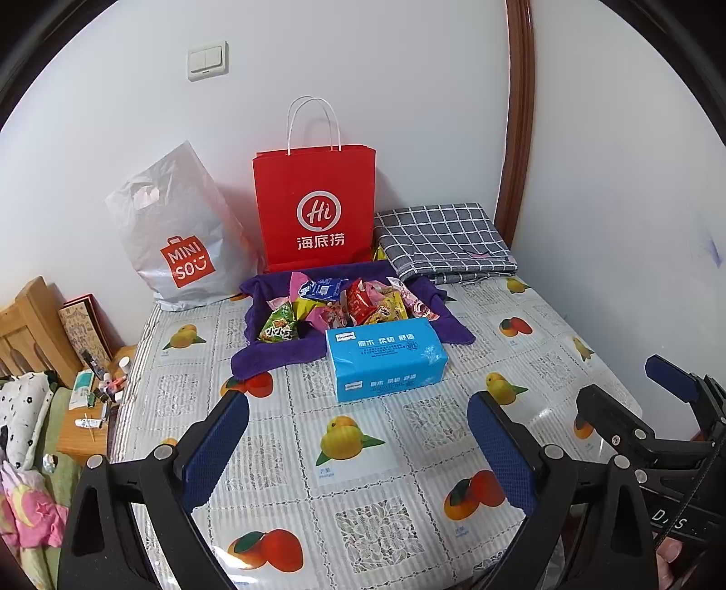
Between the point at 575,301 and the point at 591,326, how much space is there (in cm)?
8.4

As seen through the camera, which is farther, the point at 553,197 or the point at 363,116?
the point at 553,197

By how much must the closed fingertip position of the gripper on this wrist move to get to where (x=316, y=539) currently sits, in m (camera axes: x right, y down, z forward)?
(-0.043, 0.202, 0.091)

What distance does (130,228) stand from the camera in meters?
0.360

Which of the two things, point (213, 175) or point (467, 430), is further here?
point (213, 175)

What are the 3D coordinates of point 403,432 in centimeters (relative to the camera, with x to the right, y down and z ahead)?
(5.8, 15.0, 33.2)

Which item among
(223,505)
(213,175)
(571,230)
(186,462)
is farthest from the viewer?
(571,230)

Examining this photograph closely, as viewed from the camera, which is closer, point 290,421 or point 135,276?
point 290,421

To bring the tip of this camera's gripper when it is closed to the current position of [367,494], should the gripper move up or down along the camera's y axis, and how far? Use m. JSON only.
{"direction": "down", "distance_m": 0.166}

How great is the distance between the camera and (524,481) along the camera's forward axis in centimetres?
6.0

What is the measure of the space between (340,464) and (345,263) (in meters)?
0.414

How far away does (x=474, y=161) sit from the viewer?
2.128ft

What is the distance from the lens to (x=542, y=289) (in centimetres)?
70.2

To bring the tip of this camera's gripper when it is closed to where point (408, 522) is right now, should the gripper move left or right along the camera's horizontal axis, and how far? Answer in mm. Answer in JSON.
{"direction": "right", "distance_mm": 55}

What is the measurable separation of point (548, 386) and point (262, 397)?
452mm

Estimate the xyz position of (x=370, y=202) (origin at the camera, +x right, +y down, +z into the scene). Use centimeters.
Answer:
(2.4, -22.4, 52.1)

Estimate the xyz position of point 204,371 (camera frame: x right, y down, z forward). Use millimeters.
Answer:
(-247, 90, 394)

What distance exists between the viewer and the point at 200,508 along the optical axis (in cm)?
22.9

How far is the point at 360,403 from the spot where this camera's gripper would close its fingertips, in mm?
251

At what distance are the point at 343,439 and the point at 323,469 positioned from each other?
0.157 feet

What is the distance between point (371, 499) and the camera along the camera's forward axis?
0.261 metres

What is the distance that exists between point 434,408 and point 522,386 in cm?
15.7

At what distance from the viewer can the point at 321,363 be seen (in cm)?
42.0

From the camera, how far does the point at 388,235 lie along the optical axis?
2.019 ft

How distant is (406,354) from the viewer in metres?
0.359

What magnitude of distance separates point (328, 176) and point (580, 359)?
1.936 ft

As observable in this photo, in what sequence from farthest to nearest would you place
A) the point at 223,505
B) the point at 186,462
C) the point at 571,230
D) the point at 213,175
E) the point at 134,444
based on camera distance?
the point at 571,230 > the point at 213,175 > the point at 134,444 > the point at 223,505 > the point at 186,462
